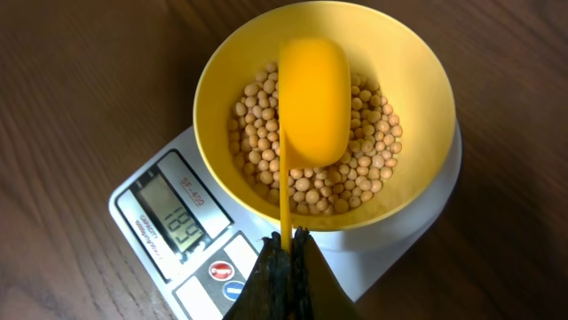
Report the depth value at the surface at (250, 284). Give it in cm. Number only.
7.0
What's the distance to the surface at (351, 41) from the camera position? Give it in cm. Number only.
15.9
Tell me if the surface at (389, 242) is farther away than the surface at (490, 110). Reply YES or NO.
NO
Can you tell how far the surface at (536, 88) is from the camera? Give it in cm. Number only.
22.1
